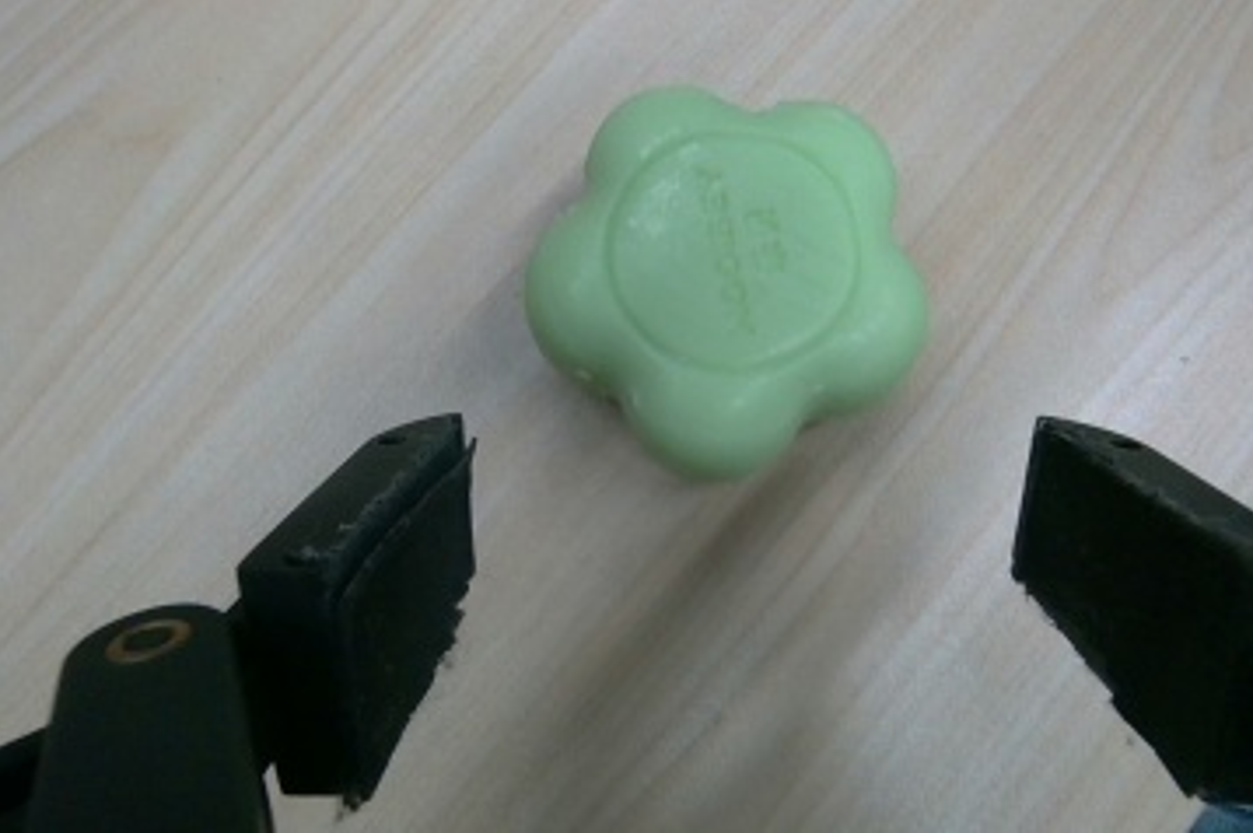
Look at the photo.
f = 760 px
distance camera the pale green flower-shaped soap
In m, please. 0.115 meters.
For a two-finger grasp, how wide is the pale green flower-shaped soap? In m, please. 0.061 meters.
